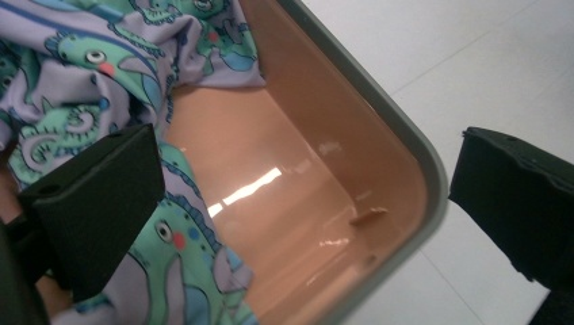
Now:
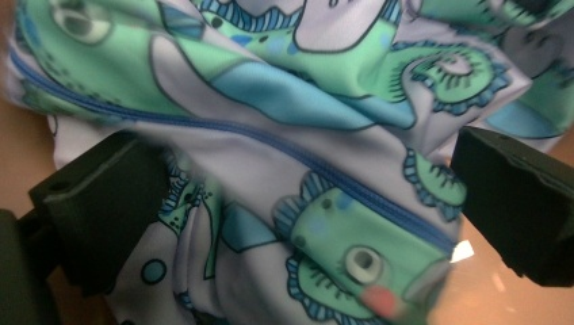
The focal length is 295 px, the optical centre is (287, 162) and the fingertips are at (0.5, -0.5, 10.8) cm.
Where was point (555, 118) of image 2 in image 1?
[248, 53]
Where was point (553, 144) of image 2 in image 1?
[256, 70]
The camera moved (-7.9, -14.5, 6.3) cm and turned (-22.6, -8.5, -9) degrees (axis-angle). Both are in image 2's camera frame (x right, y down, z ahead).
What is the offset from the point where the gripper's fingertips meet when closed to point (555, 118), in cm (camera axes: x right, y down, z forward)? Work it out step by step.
Same point in image 1: (248, 53)
Lens distortion: small
With the camera's turn undone = (248, 53) rotated by (22.6, 8.5, 9) degrees = (321, -113)
Shift in x = 321 - 555 = -234 px
Pixels from centre = 321 - 287 = 34 px
Depth = (focal length · move right - pixels from centre · move ahead) / shift = (295 · (-7.9) - 34 · 6.3) / (-234) = (-2330.5 - 214.2) / (-234) = -2544.7 / (-234) = 10.9 cm
Right of the camera = (x - centre x) · depth / focal length = (555 - 287) · 10.9 / 295 = 9.9 cm
Down from the camera = (y - centre y) · depth / focal length = (118 - 162) · 10.9 / 295 = -1.6 cm
From the fingertips = (right, down, depth) - fingertips = (9.9, -1.6, 10.9) - (0.5, -0.5, 10.8) = (9.4, -1.1, 0.1) cm
Is that point where the fingertips would close? no
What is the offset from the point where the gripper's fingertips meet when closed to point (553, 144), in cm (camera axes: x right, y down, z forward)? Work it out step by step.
Same point in image 1: (256, 70)
Lens distortion: small
With the camera's turn undone = (256, 70) rotated by (22.6, 8.5, 9) degrees = (327, -86)
Shift in y = -86 - 144 = -230 px
Pixels from centre = -86 - 162 = -248 px
Depth = (focal length · move down - pixels from centre · move ahead) / shift = (295 · (-14.5) - (-248) · 6.3) / (-230) = (-4277.5 - (-1562.4)) / (-230) = -2715.1 / (-230) = 11.8 cm
Right of the camera ≈ 10.8 cm
Down from the camera ≈ -0.8 cm
From the fingertips = (right, down, depth) - fingertips = (10.8, -0.8, 11.8) - (0.5, -0.5, 10.8) = (10.3, -0.3, 1.0) cm
Is that point where the fingertips would close? no
